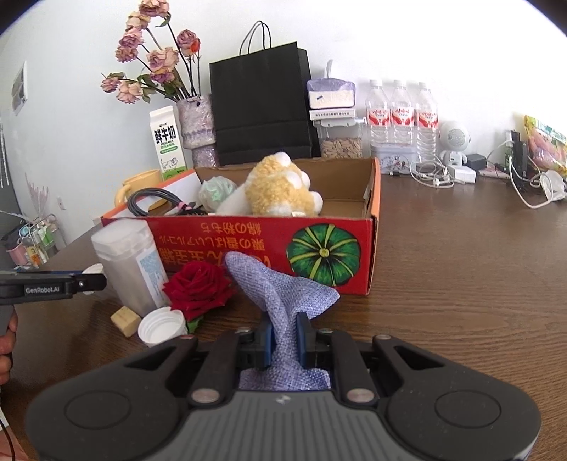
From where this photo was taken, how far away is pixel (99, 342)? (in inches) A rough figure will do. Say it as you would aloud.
eight inches
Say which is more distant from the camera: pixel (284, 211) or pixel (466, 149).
pixel (466, 149)
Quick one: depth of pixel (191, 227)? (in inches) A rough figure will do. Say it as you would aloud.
nine inches
